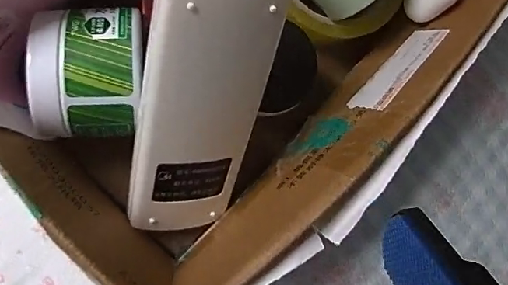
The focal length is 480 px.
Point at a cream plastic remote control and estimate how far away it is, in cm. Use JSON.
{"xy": [215, 27], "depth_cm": 19.2}
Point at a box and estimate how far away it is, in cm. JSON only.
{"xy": [302, 164], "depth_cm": 24.2}
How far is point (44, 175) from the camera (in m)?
0.218
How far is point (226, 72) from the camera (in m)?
0.206
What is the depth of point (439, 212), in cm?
29.0
